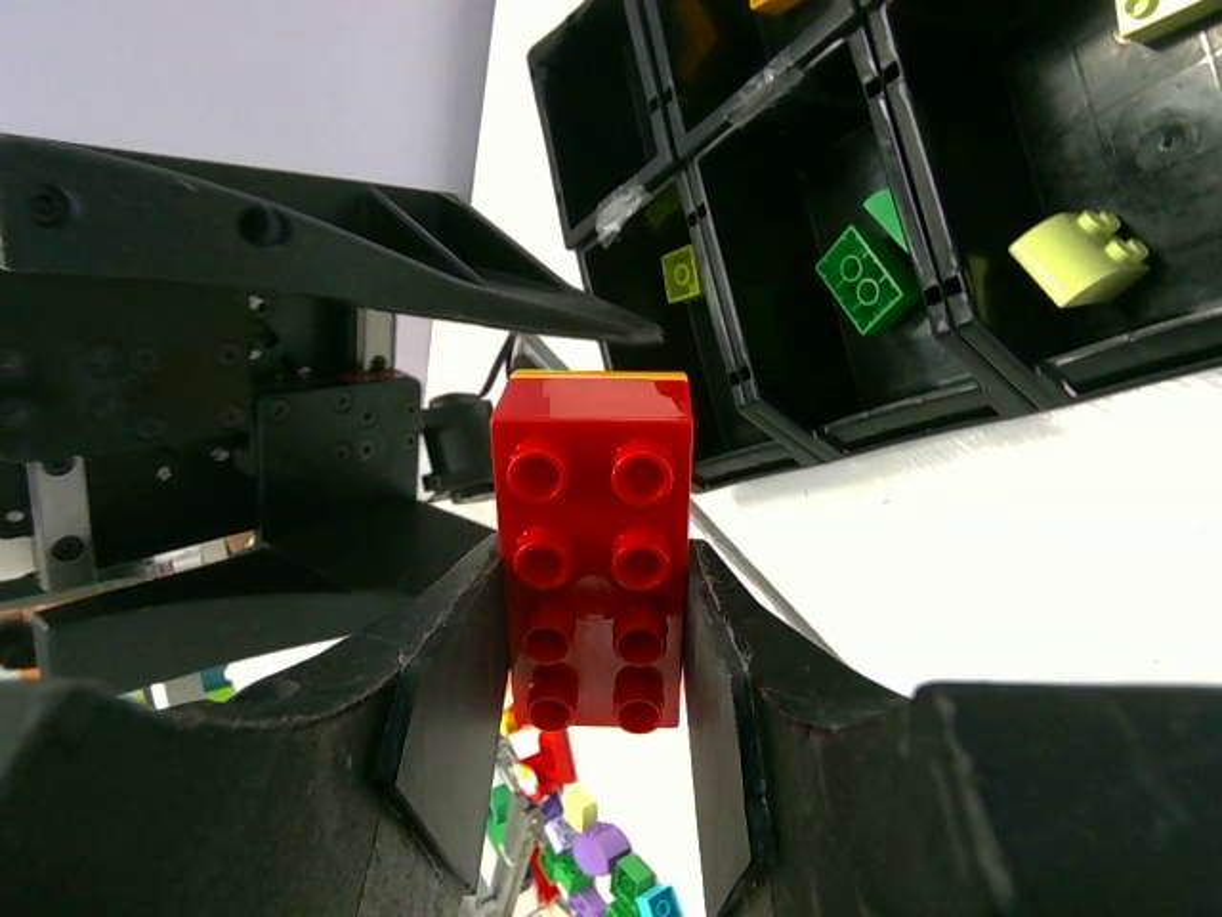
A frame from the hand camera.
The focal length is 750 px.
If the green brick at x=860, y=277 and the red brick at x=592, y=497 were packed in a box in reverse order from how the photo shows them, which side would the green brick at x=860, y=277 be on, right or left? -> left
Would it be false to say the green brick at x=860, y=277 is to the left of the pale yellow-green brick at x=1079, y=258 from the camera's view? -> no
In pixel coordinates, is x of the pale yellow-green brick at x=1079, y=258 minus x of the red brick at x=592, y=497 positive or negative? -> positive
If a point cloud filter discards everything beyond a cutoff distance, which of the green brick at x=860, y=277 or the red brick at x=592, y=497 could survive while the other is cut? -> the red brick
